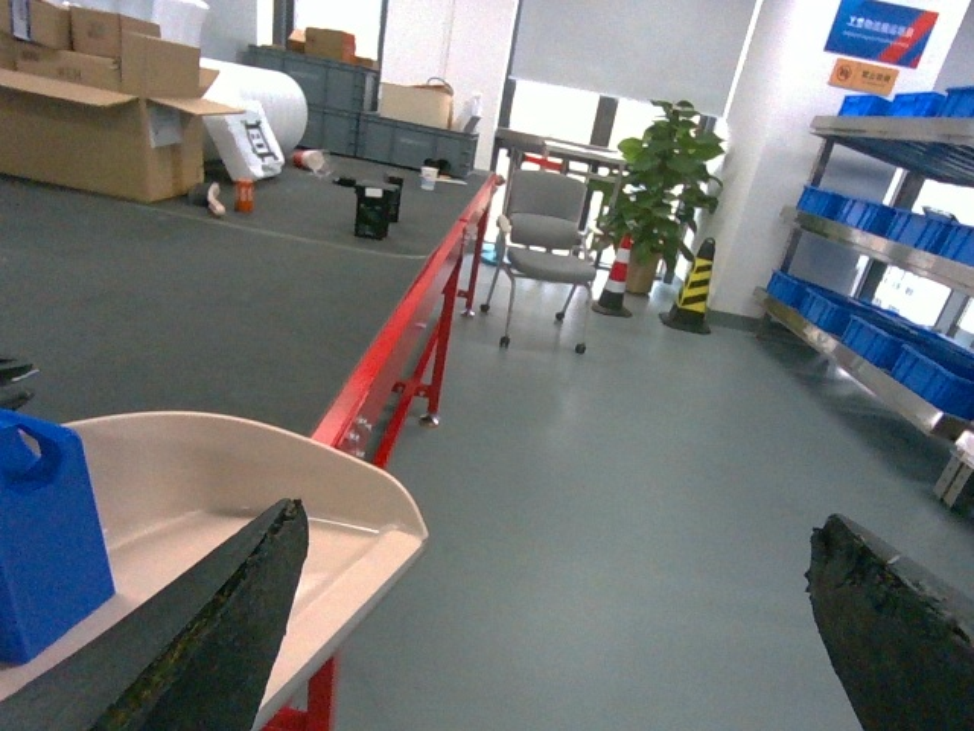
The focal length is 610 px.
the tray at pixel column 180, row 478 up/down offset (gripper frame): down: 14 centimeters
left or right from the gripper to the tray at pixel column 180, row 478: left
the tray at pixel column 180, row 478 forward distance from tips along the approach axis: 18 centimeters
